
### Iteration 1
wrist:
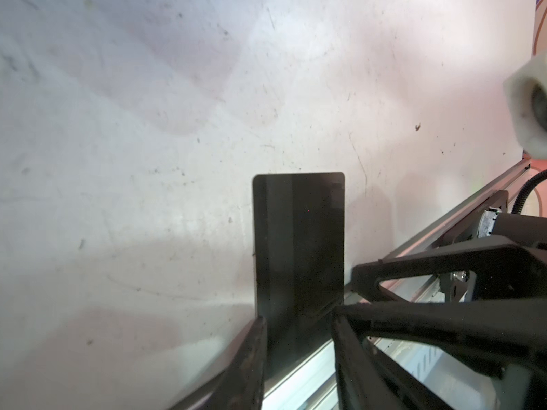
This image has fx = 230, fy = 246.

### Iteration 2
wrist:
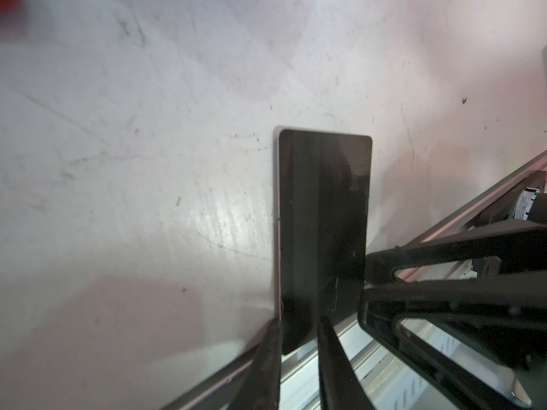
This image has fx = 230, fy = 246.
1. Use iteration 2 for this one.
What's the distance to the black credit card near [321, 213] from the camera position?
0.098 m
